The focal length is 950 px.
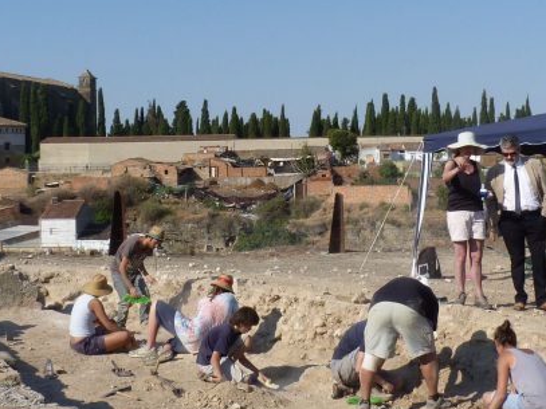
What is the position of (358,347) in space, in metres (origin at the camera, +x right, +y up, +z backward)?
(0.74, -1.23, -8.17)

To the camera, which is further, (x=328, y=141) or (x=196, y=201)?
(x=328, y=141)

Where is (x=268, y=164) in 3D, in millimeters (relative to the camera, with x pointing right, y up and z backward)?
(-280, 2864, -68092)

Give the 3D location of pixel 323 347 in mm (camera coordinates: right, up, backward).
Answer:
(538, -1515, -10035)

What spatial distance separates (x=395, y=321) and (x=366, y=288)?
3402 mm

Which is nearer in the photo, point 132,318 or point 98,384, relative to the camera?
point 98,384

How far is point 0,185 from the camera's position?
220 ft

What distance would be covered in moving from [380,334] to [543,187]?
2389 millimetres

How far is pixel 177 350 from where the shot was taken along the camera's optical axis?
1025 cm

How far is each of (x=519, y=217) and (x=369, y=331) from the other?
2074 millimetres

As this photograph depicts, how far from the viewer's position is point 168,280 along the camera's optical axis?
13.0 meters

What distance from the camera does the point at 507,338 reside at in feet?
22.8

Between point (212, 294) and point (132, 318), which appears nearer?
point (212, 294)

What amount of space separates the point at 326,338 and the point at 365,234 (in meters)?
18.5

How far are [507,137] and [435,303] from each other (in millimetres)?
2002

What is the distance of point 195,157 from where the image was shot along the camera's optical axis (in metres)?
68.2

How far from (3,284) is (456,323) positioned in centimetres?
789

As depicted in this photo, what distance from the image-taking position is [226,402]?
820 cm

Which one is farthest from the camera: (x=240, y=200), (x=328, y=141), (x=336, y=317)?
(x=328, y=141)

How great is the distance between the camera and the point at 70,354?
10.6 m

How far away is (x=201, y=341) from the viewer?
9.10 meters

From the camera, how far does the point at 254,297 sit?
1149cm

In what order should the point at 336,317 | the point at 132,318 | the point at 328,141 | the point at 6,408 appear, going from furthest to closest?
the point at 328,141
the point at 132,318
the point at 336,317
the point at 6,408
